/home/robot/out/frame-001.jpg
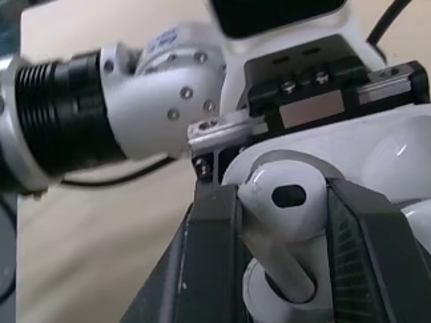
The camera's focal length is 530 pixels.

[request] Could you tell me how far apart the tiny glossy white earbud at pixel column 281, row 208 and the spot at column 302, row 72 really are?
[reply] 85 mm
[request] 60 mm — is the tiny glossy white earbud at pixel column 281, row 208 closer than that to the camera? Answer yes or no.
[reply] No
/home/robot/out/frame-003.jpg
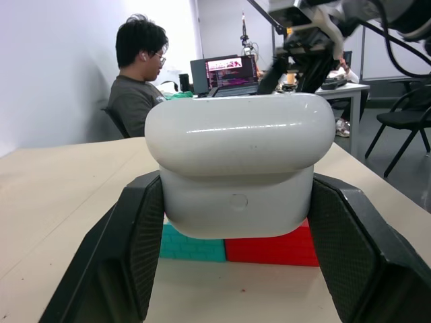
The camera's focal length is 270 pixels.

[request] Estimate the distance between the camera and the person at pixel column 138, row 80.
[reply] 1112 mm
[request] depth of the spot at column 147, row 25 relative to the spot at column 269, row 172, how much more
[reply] 999 mm
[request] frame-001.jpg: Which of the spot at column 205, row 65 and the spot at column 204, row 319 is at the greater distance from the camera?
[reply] The spot at column 205, row 65
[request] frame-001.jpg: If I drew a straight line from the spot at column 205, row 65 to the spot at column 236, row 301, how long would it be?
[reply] 188 mm
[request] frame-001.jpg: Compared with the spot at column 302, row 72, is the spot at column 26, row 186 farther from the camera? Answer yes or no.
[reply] Yes
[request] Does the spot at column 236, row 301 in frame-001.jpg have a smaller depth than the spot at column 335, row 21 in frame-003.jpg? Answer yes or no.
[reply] Yes
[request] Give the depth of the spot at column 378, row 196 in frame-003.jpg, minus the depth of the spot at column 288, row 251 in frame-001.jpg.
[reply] 243 mm
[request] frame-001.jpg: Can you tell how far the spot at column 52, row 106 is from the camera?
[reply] 254 mm
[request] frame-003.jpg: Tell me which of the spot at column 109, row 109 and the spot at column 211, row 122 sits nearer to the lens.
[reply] The spot at column 211, row 122
